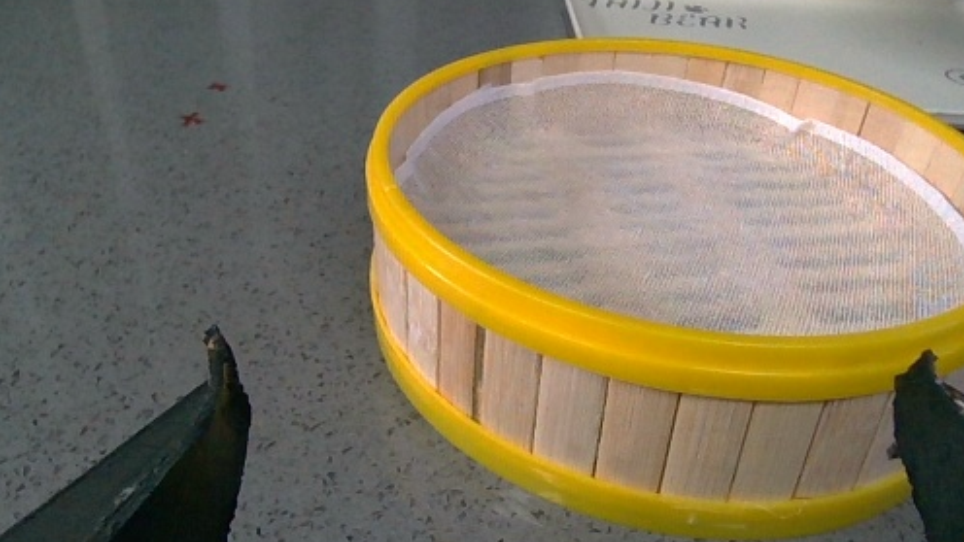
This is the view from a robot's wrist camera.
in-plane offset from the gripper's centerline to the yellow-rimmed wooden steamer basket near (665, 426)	right by 3.3 cm, then down by 6.6 cm
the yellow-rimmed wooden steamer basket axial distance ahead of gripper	6.3 cm
